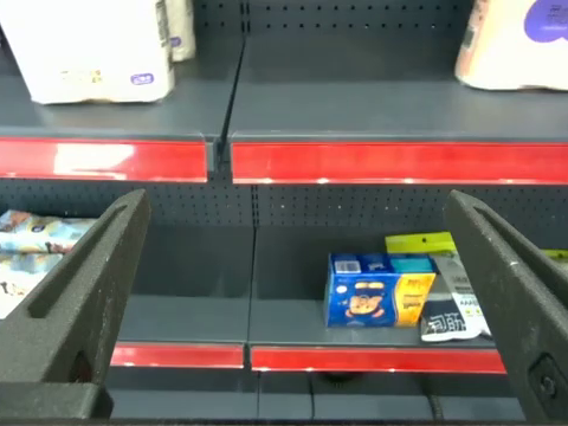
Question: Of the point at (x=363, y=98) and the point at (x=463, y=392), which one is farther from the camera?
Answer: The point at (x=463, y=392)

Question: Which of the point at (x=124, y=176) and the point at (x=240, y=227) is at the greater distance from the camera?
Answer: The point at (x=240, y=227)

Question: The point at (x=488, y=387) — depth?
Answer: ~99.3 cm

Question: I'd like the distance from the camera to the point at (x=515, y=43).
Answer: ~42.6 cm

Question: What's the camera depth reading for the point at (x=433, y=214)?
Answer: ~86.9 cm

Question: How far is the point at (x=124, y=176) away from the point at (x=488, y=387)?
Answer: ~103.0 cm

